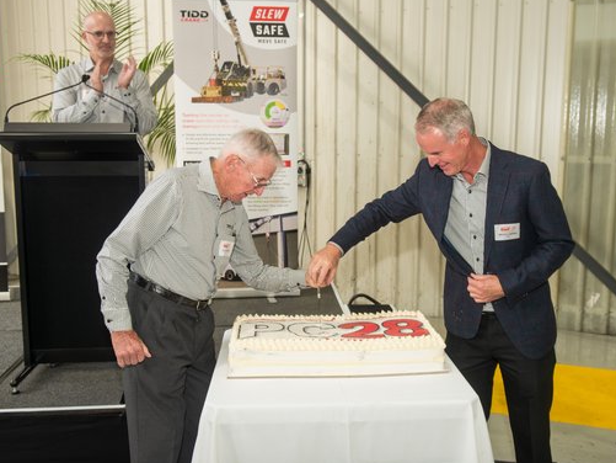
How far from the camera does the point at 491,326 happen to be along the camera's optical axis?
2165 millimetres

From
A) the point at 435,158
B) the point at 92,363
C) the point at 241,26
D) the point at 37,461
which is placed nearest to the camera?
the point at 435,158

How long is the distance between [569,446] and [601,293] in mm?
2286

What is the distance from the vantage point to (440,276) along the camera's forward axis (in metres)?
5.50

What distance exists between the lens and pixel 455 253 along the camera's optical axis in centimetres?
221

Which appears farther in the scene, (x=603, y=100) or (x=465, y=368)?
(x=603, y=100)

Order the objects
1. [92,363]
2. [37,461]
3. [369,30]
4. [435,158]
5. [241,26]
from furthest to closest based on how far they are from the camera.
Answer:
1. [369,30]
2. [241,26]
3. [92,363]
4. [37,461]
5. [435,158]

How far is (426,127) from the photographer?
2.01m

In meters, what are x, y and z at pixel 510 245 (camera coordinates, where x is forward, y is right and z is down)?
(2.08, 0.69, 0.05)

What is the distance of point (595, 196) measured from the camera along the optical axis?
4.93 meters

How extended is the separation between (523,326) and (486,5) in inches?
153

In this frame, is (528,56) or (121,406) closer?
(121,406)

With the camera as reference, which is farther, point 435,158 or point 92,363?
point 92,363

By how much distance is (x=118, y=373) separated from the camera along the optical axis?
296cm

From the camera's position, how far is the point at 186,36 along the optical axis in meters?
4.49

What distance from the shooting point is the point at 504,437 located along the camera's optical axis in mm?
3173

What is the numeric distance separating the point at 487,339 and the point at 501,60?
370cm

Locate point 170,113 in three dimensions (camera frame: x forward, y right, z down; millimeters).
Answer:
(5253, -1164, -993)

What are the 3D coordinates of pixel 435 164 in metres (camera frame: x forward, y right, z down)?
(2.09, 0.43, -0.23)

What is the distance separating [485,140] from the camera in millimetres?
2179

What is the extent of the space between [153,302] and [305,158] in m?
3.70

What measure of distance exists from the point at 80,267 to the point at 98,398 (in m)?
0.60

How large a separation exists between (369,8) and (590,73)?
6.21 feet
